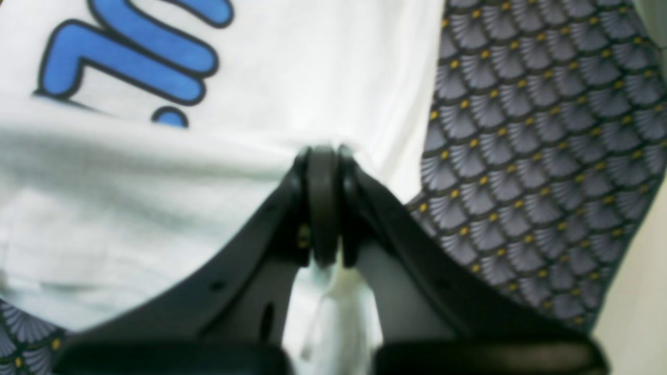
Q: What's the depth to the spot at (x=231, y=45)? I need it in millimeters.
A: 156 mm.
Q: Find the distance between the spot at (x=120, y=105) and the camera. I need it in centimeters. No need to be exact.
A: 14 cm.
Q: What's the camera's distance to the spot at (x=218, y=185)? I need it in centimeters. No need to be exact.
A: 14 cm.
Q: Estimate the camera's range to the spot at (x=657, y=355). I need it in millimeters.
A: 275 mm.
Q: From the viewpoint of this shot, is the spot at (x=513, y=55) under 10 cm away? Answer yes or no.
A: No.
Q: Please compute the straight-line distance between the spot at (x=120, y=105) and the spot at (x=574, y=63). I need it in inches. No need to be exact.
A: 12 in.
